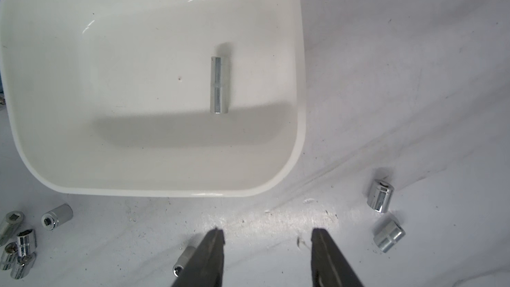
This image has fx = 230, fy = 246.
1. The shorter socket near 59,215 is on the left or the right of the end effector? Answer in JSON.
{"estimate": "left"}
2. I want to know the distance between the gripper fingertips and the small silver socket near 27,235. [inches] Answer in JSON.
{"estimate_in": 14.2}
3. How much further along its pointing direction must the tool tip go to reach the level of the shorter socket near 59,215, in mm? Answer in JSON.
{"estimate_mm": 123}
